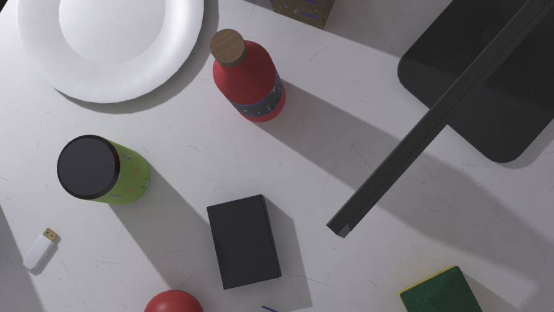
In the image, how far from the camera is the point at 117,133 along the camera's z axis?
0.89 metres

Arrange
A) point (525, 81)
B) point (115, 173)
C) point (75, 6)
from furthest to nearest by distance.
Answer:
point (75, 6)
point (525, 81)
point (115, 173)

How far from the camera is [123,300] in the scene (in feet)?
2.85

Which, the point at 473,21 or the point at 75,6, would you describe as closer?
the point at 473,21

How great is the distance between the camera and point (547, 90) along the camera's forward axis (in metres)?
0.84

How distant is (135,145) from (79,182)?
135 millimetres

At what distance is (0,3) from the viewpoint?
1269 millimetres

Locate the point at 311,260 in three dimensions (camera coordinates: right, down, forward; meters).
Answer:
(0.038, 0.117, 0.852)

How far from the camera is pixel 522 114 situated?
83.7 centimetres

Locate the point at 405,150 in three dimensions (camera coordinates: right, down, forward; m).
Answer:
(0.069, -0.003, 0.410)

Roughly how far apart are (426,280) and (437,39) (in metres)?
0.27

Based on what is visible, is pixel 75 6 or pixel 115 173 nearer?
pixel 115 173

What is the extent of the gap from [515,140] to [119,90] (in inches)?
17.74

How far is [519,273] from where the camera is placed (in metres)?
0.83

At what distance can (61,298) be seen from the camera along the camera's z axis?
2.874 feet

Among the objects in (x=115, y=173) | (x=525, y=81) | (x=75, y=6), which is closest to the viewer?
(x=115, y=173)

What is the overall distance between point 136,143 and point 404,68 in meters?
0.32

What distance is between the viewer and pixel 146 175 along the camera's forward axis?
861mm

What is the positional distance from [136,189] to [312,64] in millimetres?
245

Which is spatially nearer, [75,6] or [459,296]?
[459,296]

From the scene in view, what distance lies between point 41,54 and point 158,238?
25.8 cm

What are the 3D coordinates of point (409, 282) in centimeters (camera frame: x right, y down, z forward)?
(14.6, 13.9, 83.9)

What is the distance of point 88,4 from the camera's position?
2.980ft
